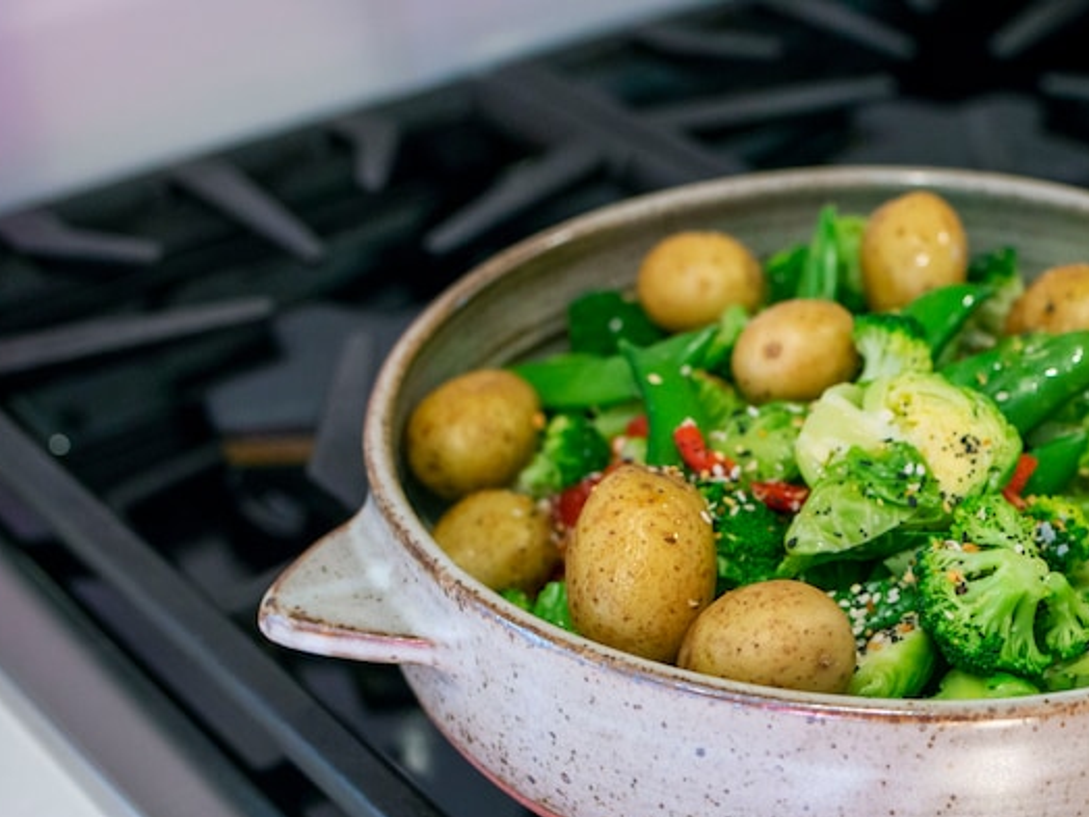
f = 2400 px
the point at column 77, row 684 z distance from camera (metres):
0.674
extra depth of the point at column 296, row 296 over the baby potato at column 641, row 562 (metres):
0.267
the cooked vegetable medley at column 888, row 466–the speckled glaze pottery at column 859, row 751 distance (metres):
0.098
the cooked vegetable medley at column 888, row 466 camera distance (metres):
0.612
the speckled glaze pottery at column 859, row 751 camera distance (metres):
0.541
